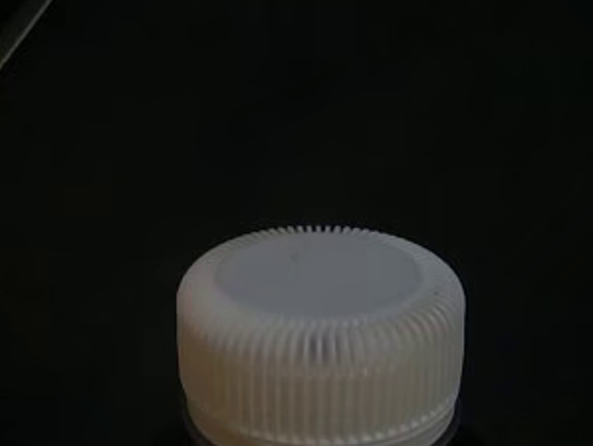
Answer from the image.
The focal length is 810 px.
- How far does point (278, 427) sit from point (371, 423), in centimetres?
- 0.8 cm
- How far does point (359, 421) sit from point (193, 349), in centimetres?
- 1.6 cm
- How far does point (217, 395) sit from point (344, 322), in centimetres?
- 1.4 cm
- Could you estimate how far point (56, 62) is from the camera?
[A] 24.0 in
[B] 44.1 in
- A
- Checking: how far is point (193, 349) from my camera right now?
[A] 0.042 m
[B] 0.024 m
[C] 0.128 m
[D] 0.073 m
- D
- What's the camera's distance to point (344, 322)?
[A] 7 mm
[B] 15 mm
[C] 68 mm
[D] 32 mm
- C
